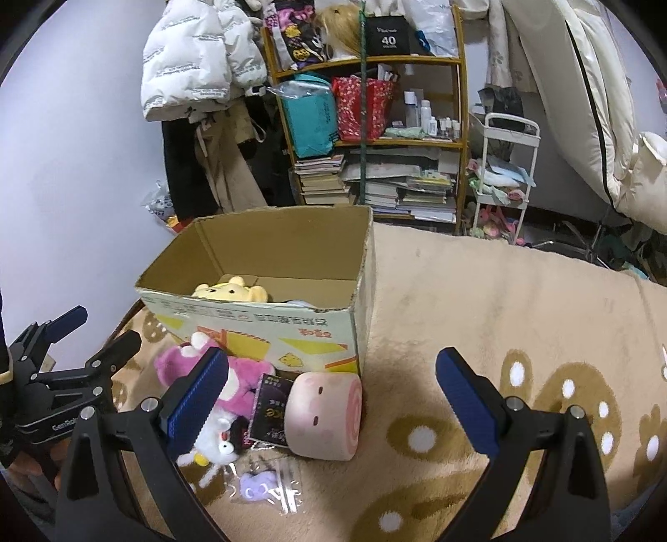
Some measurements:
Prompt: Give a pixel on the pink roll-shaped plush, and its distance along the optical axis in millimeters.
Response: [325, 417], 171 millimetres

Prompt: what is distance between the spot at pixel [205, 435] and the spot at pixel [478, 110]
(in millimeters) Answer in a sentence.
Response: The 3D distance between the spot at pixel [205, 435] and the spot at pixel [478, 110] comes to 1175 millimetres.

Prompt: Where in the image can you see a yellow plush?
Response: [231, 292]

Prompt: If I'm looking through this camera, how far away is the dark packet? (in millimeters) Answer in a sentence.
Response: From the viewpoint of this photo, the dark packet is 197 millimetres away.

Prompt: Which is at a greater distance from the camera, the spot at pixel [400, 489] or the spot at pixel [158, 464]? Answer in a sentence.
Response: Measured from the camera, the farther of the spot at pixel [400, 489] and the spot at pixel [158, 464] is the spot at pixel [400, 489].

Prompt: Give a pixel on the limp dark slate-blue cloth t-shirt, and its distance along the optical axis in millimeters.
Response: I can't see the limp dark slate-blue cloth t-shirt here.

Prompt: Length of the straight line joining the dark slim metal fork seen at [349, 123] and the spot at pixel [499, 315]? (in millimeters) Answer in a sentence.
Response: There isn't a dark slim metal fork in this view.

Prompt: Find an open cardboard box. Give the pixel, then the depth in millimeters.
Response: [259, 321], 191 millimetres

